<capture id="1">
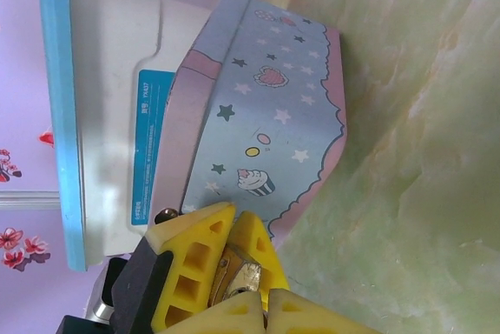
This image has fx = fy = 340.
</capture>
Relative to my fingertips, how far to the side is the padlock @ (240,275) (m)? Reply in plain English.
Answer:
I'd say 0.008 meters left.
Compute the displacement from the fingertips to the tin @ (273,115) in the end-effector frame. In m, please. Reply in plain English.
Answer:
0.005 meters right, 0.036 meters up and 0.070 meters forward to reach the tin @ (273,115).
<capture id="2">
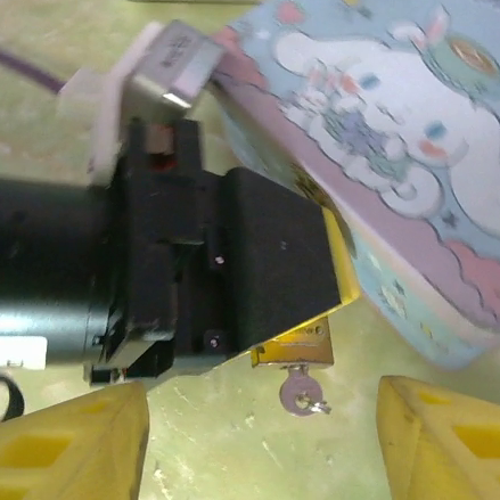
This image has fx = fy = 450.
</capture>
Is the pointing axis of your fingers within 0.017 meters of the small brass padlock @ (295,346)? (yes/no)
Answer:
No.
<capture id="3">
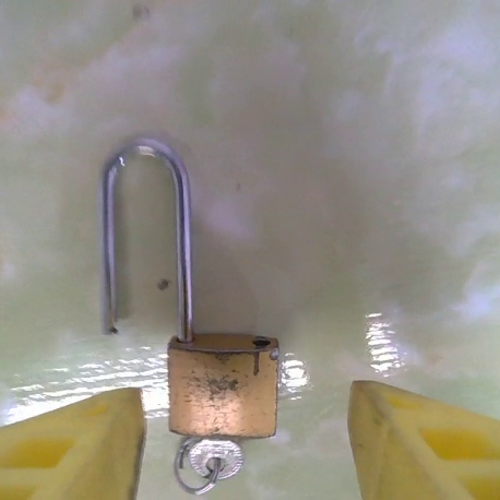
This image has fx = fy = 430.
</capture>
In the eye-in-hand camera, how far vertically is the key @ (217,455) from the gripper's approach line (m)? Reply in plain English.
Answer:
Roughly 0.040 meters down.
